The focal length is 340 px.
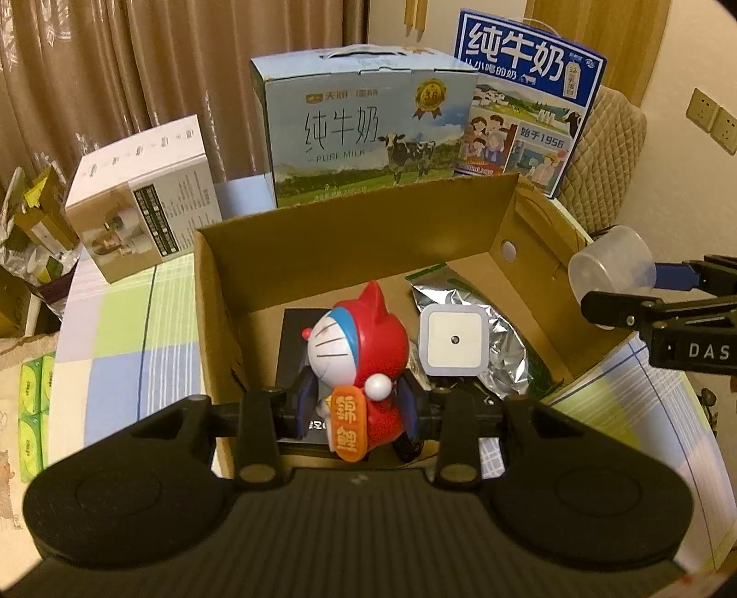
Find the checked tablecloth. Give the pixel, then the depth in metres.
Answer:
(125, 331), 0.326 metres

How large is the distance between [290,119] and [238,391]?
10.80 inches

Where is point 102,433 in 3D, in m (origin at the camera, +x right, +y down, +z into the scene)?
(-0.260, 0.142, 0.253)

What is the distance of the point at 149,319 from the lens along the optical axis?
0.340 meters

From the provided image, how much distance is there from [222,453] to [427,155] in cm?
42.9

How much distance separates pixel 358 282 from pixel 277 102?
0.697ft

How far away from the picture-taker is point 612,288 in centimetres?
15.4

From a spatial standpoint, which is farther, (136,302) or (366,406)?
(136,302)

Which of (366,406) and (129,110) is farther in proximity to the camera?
(129,110)

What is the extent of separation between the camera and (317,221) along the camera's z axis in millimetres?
287

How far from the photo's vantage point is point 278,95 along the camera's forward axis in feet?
0.990

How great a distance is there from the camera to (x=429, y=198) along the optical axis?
0.315 metres

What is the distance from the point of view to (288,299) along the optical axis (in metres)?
0.356

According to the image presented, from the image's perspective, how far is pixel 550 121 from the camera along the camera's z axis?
416mm

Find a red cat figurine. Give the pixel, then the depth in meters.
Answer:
[362,354], 0.128 meters

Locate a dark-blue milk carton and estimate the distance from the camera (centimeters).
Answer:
(530,92), 39.4 centimeters

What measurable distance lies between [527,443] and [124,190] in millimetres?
392

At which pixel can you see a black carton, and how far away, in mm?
[295,331], 295 mm

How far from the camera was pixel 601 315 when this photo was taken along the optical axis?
0.157m

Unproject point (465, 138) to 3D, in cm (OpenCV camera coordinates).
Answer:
(16.8, -24.4, 48.8)

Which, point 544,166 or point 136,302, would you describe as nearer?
point 136,302

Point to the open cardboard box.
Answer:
[350,239]

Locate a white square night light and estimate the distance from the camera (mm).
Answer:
(454, 341), 291 mm
